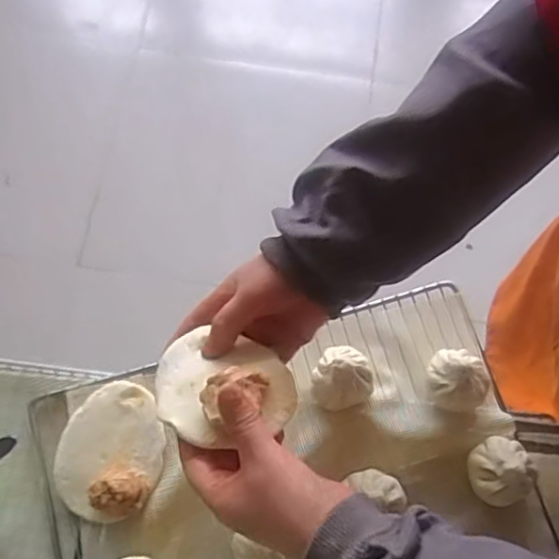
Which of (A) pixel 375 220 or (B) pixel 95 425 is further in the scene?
(B) pixel 95 425

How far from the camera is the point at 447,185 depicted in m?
0.427

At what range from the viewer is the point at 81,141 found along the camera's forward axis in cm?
167.9

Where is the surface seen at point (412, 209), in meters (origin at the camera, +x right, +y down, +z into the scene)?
(0.090, -0.047, 0.429)

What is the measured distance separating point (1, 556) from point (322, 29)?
158.2 centimetres

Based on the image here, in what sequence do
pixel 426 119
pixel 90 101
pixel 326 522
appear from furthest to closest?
1. pixel 90 101
2. pixel 426 119
3. pixel 326 522

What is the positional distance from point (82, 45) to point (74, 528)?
4.722ft

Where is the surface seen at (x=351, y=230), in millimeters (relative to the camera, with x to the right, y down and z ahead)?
(49, -33, 432)

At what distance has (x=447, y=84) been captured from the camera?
0.408m

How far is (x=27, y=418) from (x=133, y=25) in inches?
55.06

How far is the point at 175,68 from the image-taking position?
5.669 ft

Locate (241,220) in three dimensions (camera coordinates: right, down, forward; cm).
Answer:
(-10.4, -16.3, 180.5)

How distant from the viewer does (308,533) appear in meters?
0.354

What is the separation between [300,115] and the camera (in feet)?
5.971

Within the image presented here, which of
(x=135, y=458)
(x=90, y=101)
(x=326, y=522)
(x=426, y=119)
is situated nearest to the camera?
(x=326, y=522)

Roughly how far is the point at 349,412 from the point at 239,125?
1.368 meters

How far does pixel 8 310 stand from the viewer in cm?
160.7

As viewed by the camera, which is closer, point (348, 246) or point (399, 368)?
point (348, 246)

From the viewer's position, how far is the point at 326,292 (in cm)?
44.3

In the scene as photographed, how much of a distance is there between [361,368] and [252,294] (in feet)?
0.428

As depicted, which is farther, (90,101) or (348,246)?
(90,101)

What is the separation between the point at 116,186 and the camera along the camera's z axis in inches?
67.02

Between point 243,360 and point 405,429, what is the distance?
0.559ft
